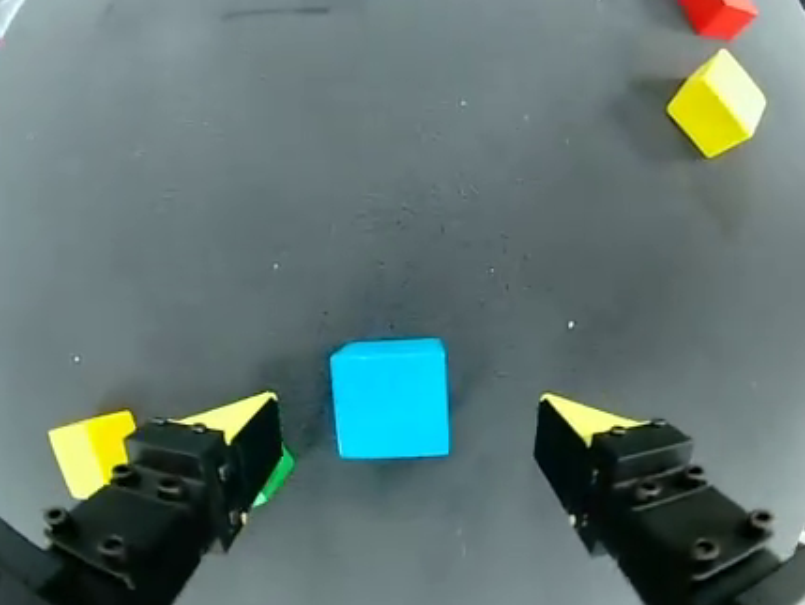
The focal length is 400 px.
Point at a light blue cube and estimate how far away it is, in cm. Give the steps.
Position in the image: (385, 382)
Edges: (334, 402), (447, 396)
Span in the image = sqrt((447 - 334)**2 + (402 - 396)**2) = 113 px
Actual span ~ 2.9 cm
Depth = focal length * actual span / span in the image = 400 * 2.9 / 113 = 10.3 cm
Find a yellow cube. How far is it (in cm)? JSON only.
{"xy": [715, 106], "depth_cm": 11.0}
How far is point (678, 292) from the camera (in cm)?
12.5
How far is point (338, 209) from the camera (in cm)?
13.3
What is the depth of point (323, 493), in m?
0.12
